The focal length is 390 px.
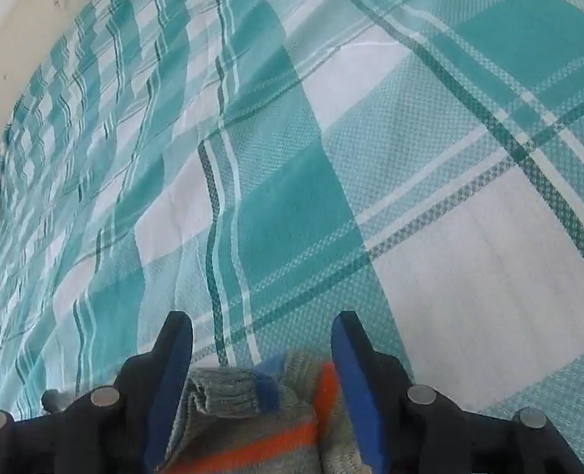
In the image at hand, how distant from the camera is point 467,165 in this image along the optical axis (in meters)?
0.149

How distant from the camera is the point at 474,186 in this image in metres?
0.144

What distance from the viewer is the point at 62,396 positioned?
0.276 metres

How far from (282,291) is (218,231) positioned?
0.256ft

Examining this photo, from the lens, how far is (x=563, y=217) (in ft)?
0.375

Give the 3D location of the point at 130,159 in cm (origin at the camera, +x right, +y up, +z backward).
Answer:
(-22.4, 10.7, -50.0)

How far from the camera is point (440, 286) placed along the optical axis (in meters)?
0.138

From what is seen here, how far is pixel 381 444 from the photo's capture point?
69 mm

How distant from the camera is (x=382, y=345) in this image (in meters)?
0.143

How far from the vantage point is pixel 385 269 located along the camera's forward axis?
15.7cm

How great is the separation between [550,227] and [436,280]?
48 millimetres

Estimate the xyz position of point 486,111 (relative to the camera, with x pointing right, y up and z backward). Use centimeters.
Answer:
(8.8, 5.4, -15.2)

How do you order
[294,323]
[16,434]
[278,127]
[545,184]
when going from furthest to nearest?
[278,127]
[294,323]
[545,184]
[16,434]

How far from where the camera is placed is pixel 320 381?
0.149 m

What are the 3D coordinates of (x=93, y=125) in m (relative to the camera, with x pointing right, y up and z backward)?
(-0.475, 0.268, -0.821)

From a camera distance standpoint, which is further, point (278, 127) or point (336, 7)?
point (336, 7)

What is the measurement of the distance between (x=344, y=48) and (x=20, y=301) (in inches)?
24.70

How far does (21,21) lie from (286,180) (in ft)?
5.020

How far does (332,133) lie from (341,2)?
0.175 m

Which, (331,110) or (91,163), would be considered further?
(91,163)

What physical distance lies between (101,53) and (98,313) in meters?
0.956

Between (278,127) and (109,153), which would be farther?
(109,153)

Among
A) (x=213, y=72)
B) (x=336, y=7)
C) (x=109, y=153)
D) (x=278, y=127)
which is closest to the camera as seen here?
(x=278, y=127)
